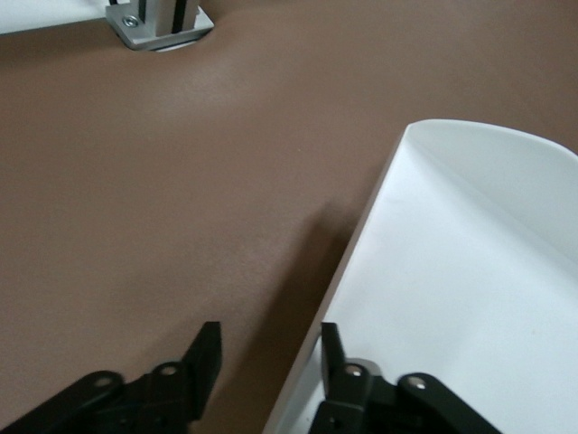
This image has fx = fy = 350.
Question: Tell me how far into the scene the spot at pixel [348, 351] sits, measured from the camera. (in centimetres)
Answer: around 19 centimetres

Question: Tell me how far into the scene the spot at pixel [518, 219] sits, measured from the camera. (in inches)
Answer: around 9 inches

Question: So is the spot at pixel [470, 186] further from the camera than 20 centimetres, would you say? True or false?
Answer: true

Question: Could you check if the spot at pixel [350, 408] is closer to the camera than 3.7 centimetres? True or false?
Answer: false

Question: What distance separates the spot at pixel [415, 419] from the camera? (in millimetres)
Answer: around 99 millimetres

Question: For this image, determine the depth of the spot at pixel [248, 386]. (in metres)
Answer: around 0.22 metres

